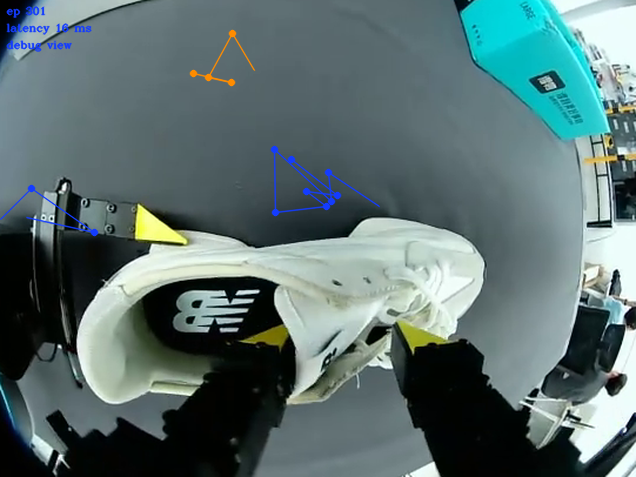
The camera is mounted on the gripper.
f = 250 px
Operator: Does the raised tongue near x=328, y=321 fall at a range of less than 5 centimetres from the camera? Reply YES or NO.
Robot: NO
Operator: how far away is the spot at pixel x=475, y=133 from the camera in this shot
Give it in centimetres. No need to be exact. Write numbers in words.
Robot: twenty-four centimetres
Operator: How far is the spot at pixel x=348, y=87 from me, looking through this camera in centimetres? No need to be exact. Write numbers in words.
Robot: nineteen centimetres
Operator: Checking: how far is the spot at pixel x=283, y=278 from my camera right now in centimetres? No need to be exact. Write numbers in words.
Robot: nine centimetres
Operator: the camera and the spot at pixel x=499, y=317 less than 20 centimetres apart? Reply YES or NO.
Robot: NO
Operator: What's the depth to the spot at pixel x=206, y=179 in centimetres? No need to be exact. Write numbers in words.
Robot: seventeen centimetres
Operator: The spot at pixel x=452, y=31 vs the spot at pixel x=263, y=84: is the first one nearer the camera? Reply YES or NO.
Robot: NO
